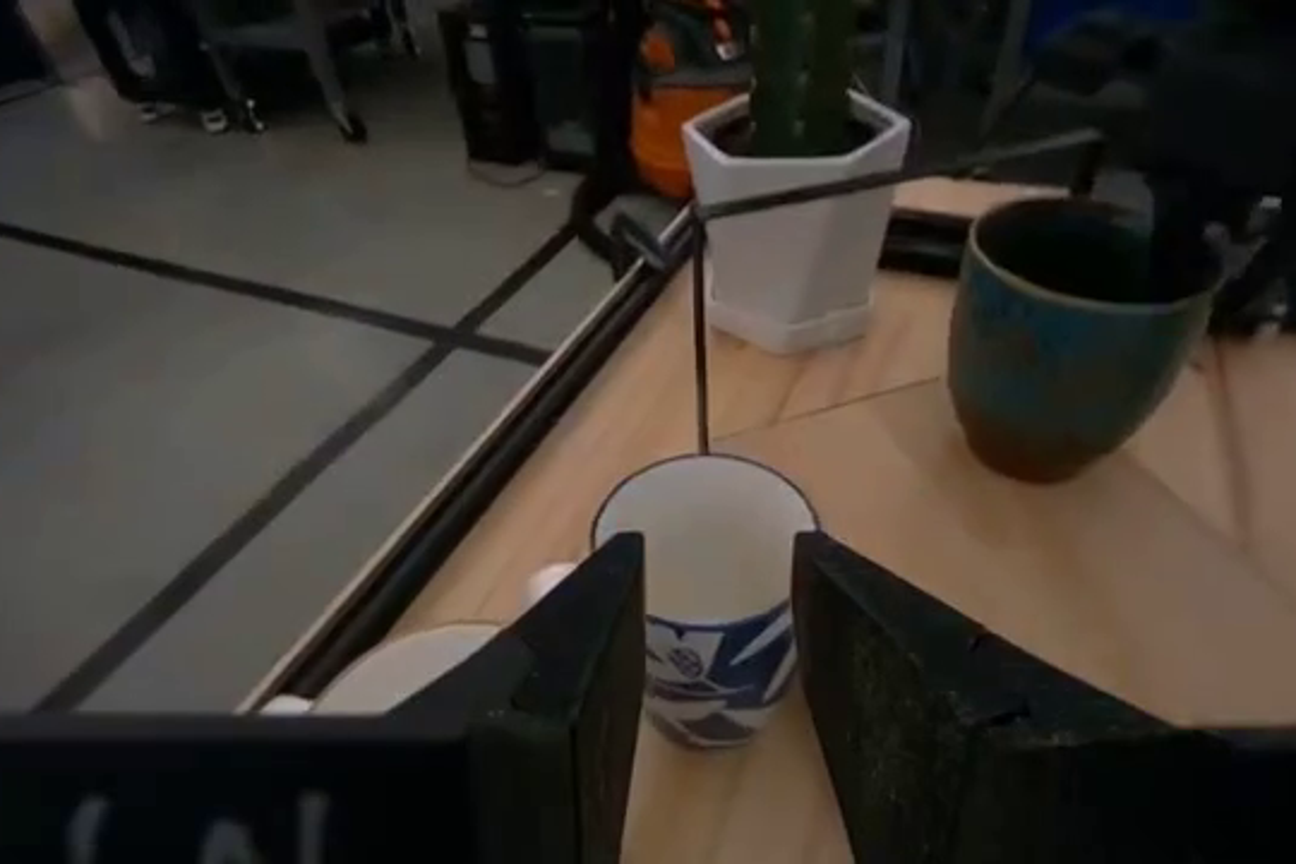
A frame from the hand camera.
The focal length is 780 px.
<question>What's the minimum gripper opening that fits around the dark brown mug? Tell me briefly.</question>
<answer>Measured across, the dark brown mug comes to 10.1 centimeters.</answer>
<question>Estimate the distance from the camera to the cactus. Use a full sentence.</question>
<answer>Looking through the camera, the cactus is about 45.6 centimeters away.</answer>
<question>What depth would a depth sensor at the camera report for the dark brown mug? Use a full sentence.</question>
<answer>The z-distance from the camera to the dark brown mug is 31.0 centimeters.</answer>
